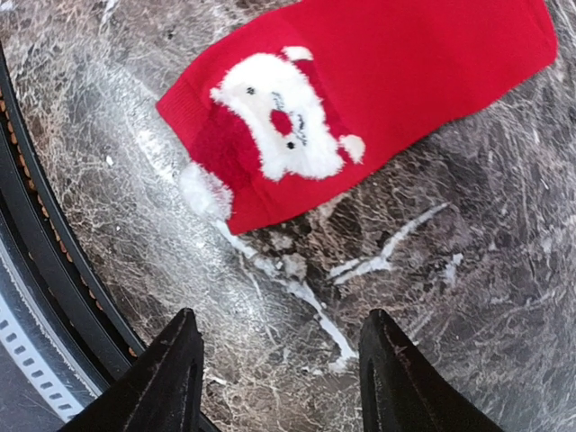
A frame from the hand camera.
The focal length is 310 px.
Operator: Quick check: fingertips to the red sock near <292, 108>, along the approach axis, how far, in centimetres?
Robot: 7.9 centimetres
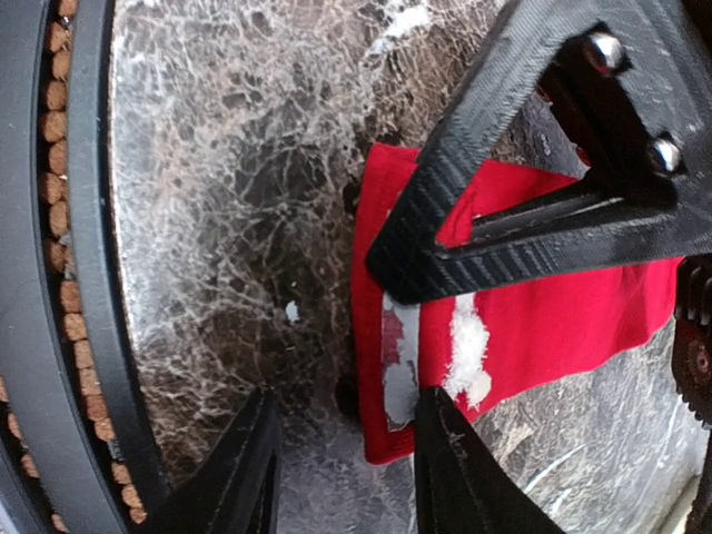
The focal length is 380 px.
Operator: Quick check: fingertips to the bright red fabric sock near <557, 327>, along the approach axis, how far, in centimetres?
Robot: 3.9 centimetres
